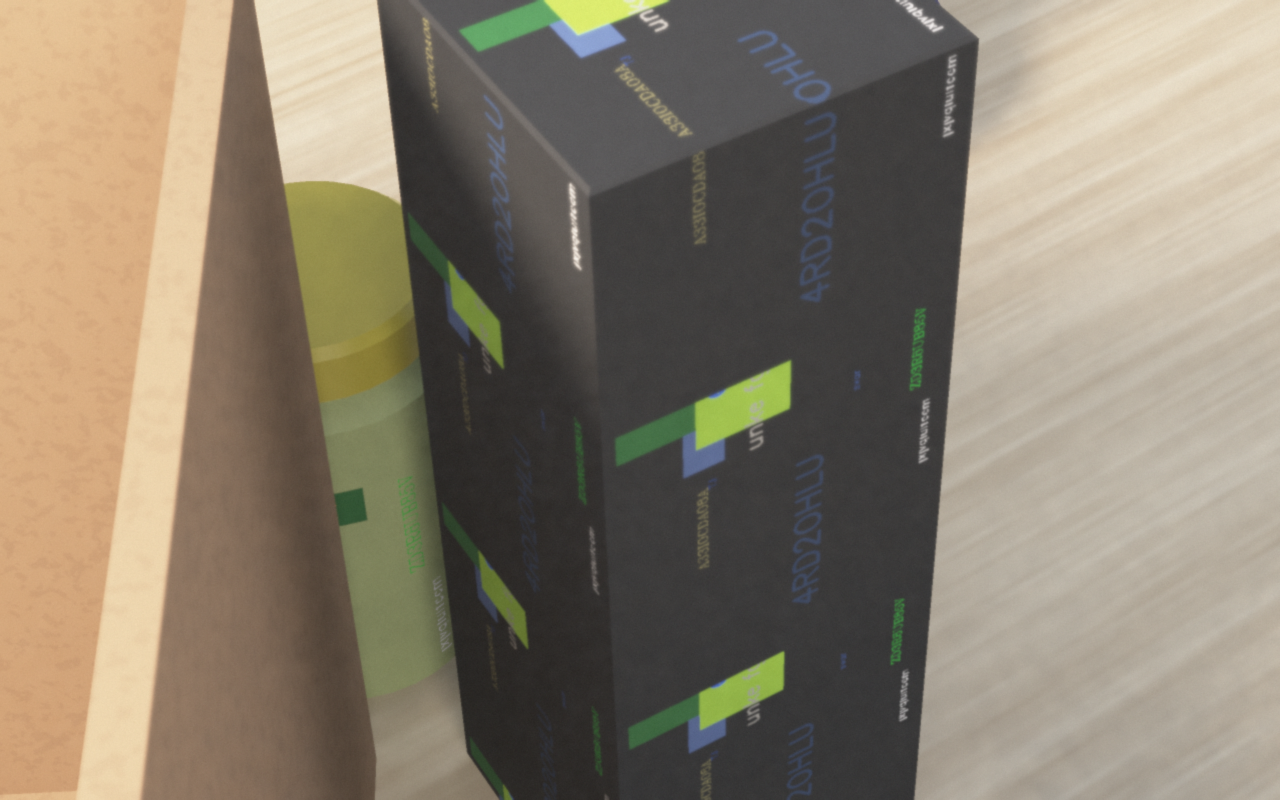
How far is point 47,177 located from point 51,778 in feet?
0.559

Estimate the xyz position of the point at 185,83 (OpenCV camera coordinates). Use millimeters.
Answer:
(-68, -47, 380)

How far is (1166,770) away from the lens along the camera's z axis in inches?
21.93

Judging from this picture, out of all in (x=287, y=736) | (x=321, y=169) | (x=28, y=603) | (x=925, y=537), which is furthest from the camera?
(x=321, y=169)

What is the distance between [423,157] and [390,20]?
0.025 meters

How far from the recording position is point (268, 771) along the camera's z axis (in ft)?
1.288

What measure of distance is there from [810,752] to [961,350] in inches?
7.01

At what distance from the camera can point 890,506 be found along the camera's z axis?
463 millimetres

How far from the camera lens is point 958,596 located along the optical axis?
0.594 metres

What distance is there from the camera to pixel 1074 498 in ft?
2.017

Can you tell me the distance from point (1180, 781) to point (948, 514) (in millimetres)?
91

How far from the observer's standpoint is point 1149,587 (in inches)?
23.40

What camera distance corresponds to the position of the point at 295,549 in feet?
1.441

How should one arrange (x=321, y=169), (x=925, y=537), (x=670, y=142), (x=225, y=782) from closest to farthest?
1. (x=225, y=782)
2. (x=670, y=142)
3. (x=925, y=537)
4. (x=321, y=169)

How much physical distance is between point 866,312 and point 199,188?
11.8 cm

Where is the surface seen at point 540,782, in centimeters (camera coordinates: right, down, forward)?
(-2.0, 7.8, 52.0)

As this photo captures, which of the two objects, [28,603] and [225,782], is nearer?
[225,782]

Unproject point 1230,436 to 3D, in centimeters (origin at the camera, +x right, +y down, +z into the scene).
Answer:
(14.5, 0.9, 62.8)

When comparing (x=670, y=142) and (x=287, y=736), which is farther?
(x=287, y=736)

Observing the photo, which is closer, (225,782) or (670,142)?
(225,782)

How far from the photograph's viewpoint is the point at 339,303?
0.508 m

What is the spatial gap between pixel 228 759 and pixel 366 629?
7.86 inches

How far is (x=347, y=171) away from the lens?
0.709 metres
